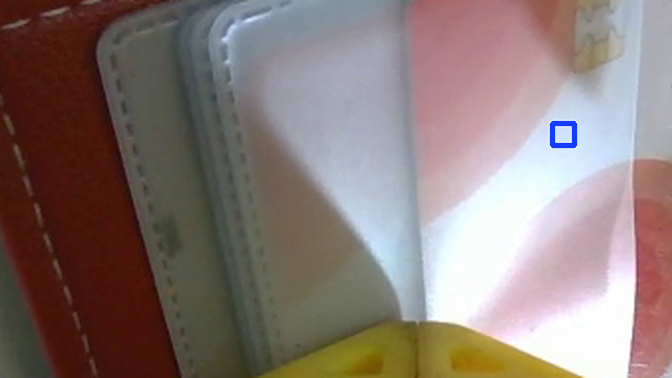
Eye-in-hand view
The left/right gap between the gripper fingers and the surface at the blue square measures 0.018 metres to the right.
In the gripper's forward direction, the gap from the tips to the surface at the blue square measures 0.013 metres.
